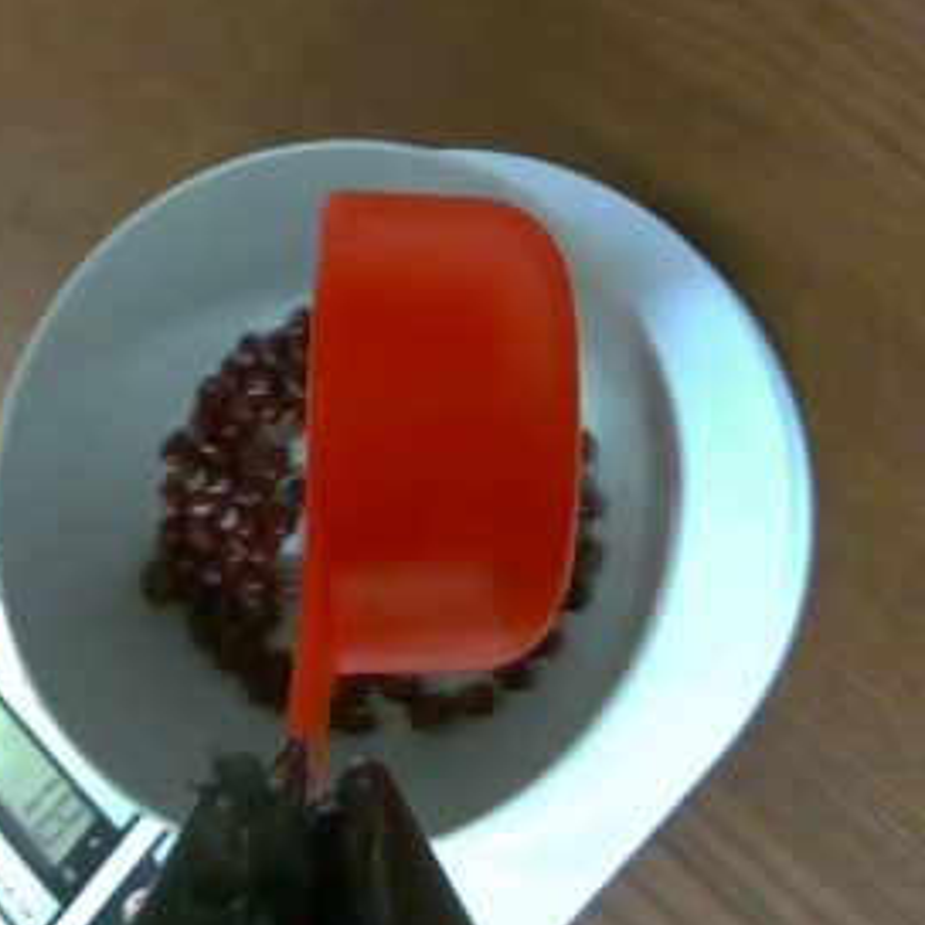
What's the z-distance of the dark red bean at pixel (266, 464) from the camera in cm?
22.7

